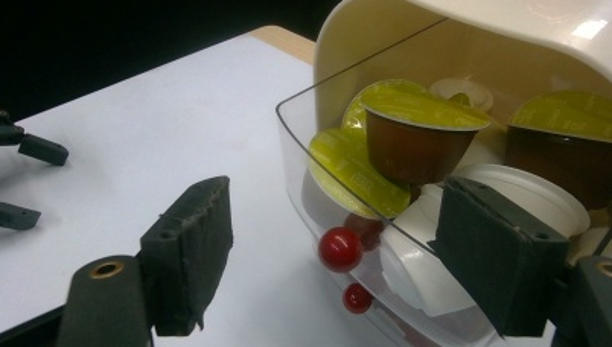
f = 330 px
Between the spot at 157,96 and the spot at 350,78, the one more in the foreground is the spot at 350,78.
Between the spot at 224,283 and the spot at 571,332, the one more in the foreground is the spot at 571,332.
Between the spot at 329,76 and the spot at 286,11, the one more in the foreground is the spot at 329,76.
